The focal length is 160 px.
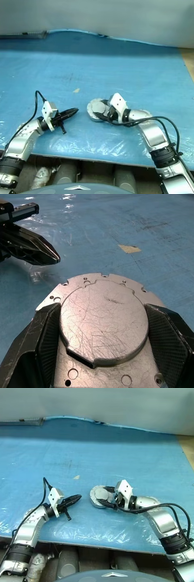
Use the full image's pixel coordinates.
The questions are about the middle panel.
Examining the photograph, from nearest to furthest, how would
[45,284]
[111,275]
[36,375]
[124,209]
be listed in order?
[36,375] < [111,275] < [45,284] < [124,209]

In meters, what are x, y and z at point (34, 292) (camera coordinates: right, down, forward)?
(-0.070, 0.002, 0.174)

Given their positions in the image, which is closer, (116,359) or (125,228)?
(116,359)

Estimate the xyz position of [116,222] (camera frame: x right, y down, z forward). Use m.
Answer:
(0.036, -0.131, 0.309)

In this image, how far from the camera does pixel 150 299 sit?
0.367 ft

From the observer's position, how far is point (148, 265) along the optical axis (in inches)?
8.34

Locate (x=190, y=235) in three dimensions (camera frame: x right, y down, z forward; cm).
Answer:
(15.3, -9.0, 27.4)

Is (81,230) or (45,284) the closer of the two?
(45,284)

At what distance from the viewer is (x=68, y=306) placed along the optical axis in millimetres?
97

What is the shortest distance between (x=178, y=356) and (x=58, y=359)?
5.4 centimetres

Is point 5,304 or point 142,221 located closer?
point 5,304

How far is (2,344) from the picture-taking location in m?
0.131

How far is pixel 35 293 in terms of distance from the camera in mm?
173

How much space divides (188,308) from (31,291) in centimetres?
16.5

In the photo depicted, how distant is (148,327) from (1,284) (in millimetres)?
169

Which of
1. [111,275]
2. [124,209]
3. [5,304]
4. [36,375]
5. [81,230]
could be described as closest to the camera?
[36,375]

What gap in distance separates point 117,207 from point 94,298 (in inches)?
12.83

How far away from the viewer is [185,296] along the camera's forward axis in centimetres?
17.6

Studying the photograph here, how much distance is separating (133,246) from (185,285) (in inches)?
3.68

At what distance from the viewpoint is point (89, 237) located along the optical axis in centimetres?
26.2

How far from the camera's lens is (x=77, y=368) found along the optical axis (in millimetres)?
77

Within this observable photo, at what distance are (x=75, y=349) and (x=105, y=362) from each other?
0.051 feet

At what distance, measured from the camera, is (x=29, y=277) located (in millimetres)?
190
